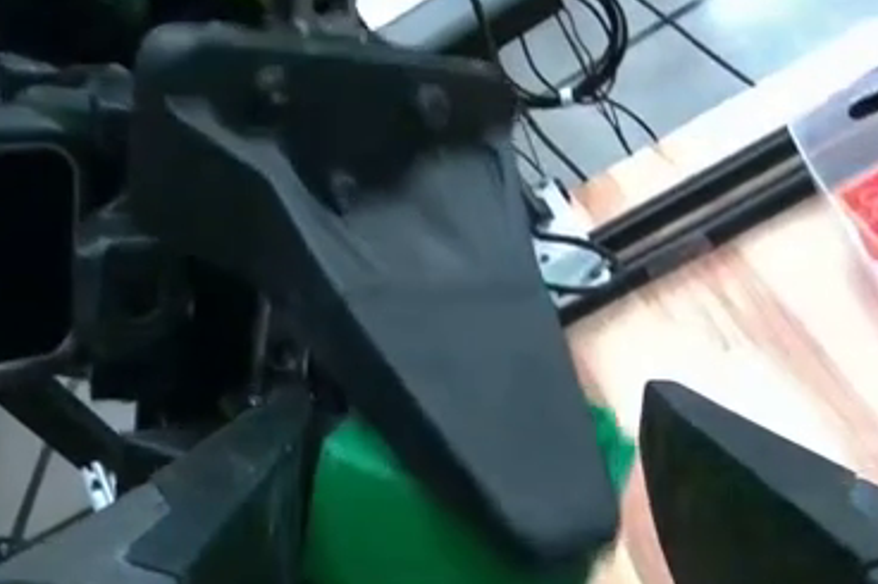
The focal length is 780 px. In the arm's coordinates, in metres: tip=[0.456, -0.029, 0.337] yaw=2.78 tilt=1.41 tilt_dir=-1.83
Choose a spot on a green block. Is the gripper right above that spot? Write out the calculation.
Green block: pixel (399, 558)
Going straight down, the gripper lands at: (472, 422)
Error right in the picture ≈ -0.009 m
Error up in the picture ≈ -0.025 m
Picture right, in the arm's axes = (cos(yaw), sin(yaw)) = (cos(2.78), sin(2.78)) = (-0.935, 0.354)
Picture up, in the arm's axes = (-sin(yaw), cos(yaw)) = (-0.354, -0.935)
Move = error right × picture right + error up × picture up = -0.009 × (-0.935, 0.354) + (-0.025) × (-0.354, -0.935) = (0.017, 0.020) m
New position = tip + move = (0.456, -0.029) + (0.017, 0.020) = (0.473, -0.009) m
Distance to move = √(0.017² + 0.020²) = 0.026 m
Lined up (within 0.02 m)? 0.026 ≥ 0.02, so no
